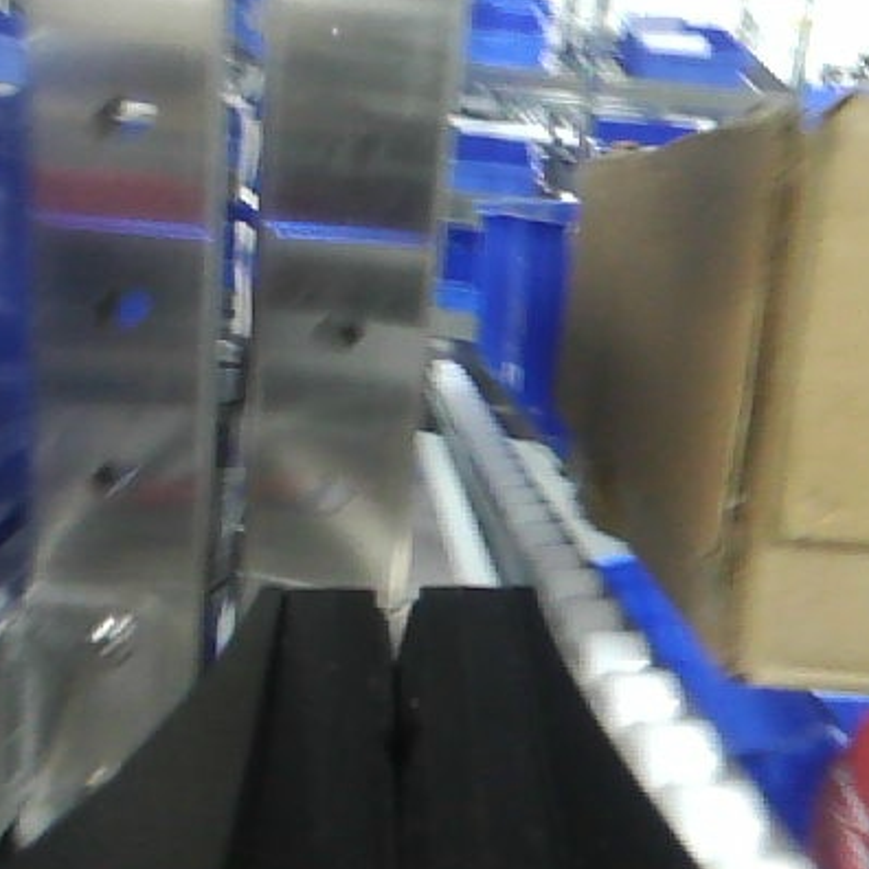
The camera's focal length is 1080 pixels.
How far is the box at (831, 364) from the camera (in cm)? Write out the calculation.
Physical size ≈ 18.4 cm
Endpoints: (831, 110), (831, 687)
Size in pixels = 687 - 110 = 577 px
Distance = focal length * physical size / size in pixels = 1080 * 18.4 / 577 = 34.4 cm
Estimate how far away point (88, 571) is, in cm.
29.4
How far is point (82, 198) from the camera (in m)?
0.268
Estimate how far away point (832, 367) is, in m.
0.339
